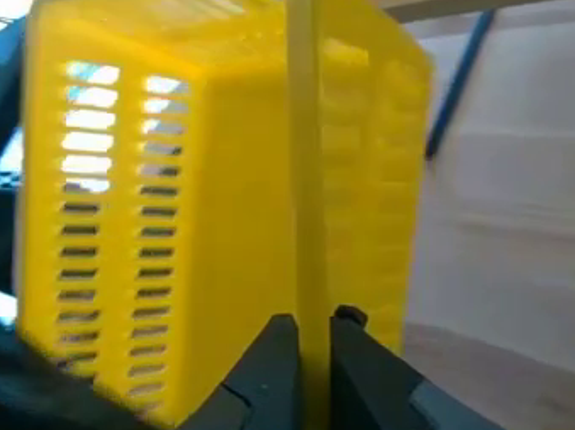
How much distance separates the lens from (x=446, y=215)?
37.5cm

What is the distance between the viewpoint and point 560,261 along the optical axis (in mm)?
314

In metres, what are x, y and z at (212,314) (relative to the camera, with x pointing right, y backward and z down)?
(-0.030, -0.219, 0.040)

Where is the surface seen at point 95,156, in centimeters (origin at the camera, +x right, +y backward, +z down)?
(-7.0, -19.6, -2.1)

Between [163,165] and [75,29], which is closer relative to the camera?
[75,29]

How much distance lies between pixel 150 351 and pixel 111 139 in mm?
83

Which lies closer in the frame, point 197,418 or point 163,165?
point 197,418

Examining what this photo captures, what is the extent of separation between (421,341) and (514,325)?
0.056 metres

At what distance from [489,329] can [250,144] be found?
7.49 inches

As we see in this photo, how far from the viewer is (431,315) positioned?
34.7cm

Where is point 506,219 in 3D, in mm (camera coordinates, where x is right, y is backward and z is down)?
(134, -348, 3)

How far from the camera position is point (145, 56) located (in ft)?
0.678

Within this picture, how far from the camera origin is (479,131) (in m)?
0.393

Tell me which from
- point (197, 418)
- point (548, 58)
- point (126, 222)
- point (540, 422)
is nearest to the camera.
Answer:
point (197, 418)

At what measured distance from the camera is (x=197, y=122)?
0.225m

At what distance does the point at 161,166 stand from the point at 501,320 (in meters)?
0.214

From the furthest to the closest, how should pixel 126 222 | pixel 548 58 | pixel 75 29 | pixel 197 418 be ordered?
pixel 548 58 > pixel 126 222 > pixel 75 29 > pixel 197 418

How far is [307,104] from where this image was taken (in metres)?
0.095

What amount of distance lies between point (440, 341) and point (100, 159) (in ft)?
0.760

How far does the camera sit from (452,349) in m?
0.328

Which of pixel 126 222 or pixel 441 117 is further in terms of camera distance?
pixel 441 117

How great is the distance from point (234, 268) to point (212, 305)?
18mm

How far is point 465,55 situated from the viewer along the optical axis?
0.435 m
